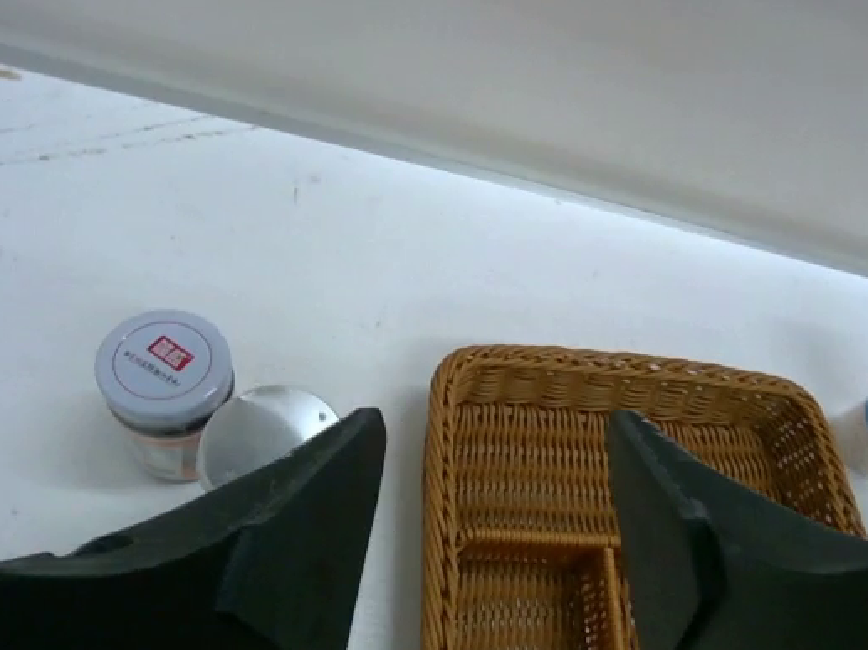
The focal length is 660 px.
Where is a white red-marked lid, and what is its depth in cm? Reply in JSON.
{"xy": [163, 366], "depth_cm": 32.3}
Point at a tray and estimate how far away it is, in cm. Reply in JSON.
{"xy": [529, 637], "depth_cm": 39.2}
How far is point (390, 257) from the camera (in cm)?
51.5
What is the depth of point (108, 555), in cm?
6.8
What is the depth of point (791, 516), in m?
0.085
